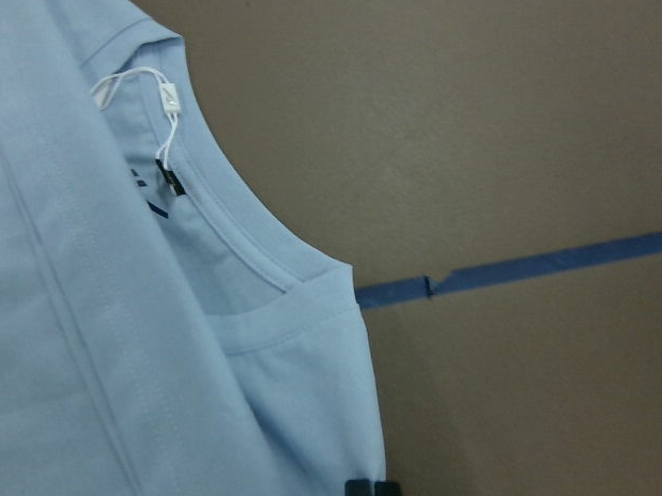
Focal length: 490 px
Question: Is the gap between the camera and the spot at pixel (427, 264) smaller than 4.1 inches? (yes/no)
Answer: No

Question: Determine the distance from the spot at pixel (210, 51) to the spot at pixel (332, 191).
Answer: 4 inches

Question: Distance from camera to the spot at pixel (210, 51): does it exceed 4 inches? (yes/no)
Answer: Yes

Question: Work out how far the spot at pixel (427, 264) is from the spot at pixel (290, 167).
Answer: 3 inches

Question: how far is it the spot at pixel (408, 144) to the spot at pixel (186, 252)
Answer: 5 inches

Question: The spot at pixel (350, 188): more than 23 inches from the lens or not? (yes/no)
Answer: No

Question: Need depth of the spot at pixel (408, 144) from the camera.
Answer: 10 inches

